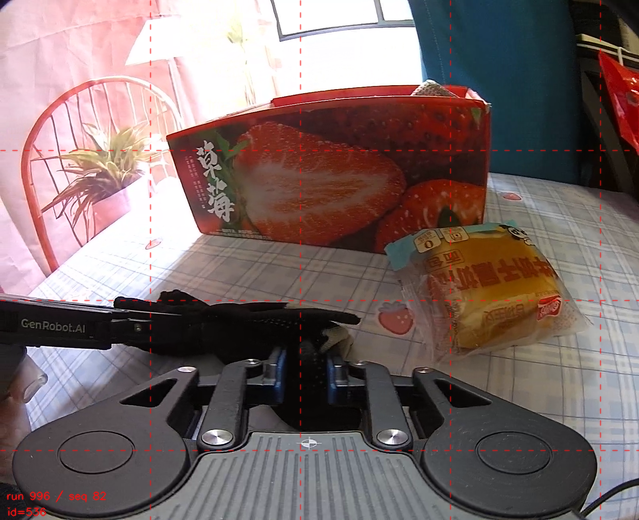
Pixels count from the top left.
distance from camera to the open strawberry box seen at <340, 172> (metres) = 0.217
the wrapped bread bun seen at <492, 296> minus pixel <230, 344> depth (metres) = -0.031
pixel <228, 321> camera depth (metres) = 0.168
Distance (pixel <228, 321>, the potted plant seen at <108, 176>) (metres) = 0.527
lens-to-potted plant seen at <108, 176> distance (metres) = 0.482
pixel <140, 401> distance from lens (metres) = 0.070
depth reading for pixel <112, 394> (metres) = 0.172
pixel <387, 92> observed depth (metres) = 0.337
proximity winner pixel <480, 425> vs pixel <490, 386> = pixel <480, 425>
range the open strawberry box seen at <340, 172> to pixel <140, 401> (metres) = 0.201
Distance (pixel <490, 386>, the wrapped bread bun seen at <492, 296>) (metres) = 0.050
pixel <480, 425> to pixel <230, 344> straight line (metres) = 0.143
